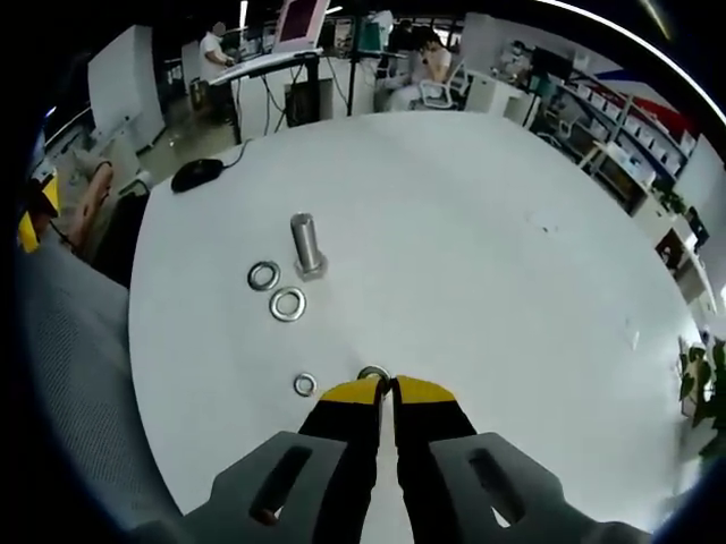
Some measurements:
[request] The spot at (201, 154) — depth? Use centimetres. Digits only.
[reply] 184.5
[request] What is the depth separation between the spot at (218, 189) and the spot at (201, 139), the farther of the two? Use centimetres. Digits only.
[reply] 177.5
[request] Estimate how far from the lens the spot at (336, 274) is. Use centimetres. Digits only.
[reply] 23.4
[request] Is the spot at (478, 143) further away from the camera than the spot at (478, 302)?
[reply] yes
